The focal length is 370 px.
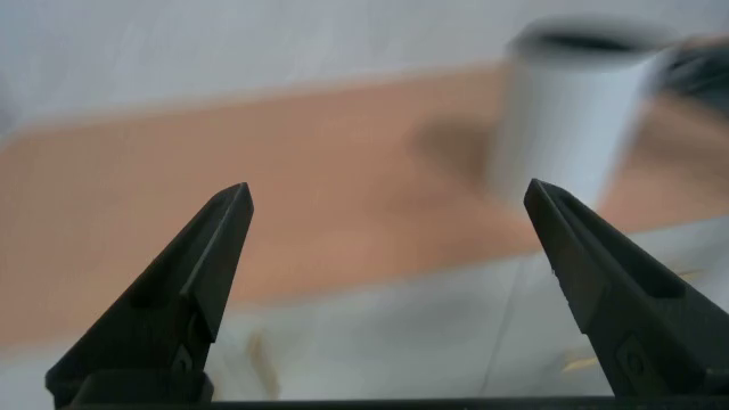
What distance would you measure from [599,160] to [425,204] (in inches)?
8.53

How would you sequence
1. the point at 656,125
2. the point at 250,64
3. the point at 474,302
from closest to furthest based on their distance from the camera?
the point at 474,302, the point at 656,125, the point at 250,64

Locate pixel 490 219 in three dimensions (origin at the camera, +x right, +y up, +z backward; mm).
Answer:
(169, -11, -493)

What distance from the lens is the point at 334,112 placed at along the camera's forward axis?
781 mm

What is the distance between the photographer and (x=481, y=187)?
547mm

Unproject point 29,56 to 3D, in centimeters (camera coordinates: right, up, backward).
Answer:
(-67.4, 31.2, -73.7)

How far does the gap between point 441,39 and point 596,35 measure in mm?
537

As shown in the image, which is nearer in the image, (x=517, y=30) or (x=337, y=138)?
(x=337, y=138)

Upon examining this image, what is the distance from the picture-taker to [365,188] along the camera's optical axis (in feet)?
1.833

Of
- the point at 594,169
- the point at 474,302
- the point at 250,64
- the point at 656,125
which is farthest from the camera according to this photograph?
the point at 250,64

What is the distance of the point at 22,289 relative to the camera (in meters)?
0.439

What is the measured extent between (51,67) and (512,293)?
0.986 meters

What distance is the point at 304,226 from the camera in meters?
0.500

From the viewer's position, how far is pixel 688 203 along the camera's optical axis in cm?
50.8

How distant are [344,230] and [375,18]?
590 mm

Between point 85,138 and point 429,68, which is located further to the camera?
point 429,68

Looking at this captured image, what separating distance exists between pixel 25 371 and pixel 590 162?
669 mm

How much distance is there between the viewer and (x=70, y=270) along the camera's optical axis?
45.9cm

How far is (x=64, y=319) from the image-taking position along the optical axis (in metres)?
0.403

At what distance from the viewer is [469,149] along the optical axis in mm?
633

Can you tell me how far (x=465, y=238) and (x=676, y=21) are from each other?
1122mm

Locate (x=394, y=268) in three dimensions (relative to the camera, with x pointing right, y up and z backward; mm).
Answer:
(37, -67, -435)
